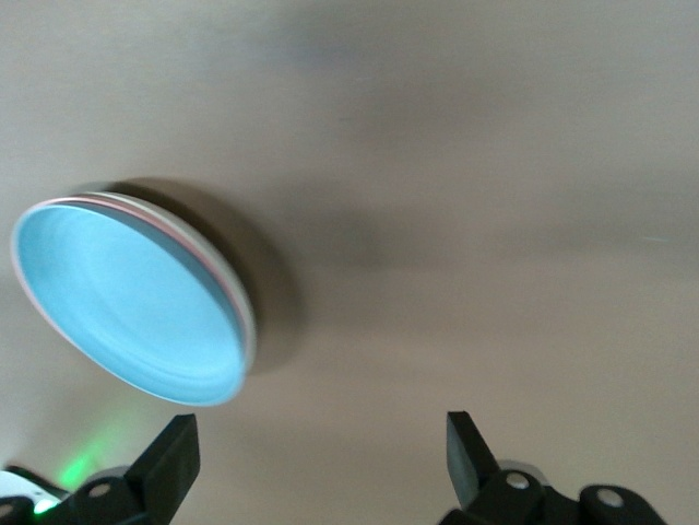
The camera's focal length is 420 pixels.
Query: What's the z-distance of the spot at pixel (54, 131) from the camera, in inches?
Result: Around 12.0 inches.
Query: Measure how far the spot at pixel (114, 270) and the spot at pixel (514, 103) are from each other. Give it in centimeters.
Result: Around 31.3 centimeters.
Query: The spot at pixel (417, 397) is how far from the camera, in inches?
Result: Around 13.3 inches.
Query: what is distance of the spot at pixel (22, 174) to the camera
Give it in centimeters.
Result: Around 34.0 centimeters.
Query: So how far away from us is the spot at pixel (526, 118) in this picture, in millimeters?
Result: Around 206 millimeters.
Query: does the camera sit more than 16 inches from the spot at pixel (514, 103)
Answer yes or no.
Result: No.
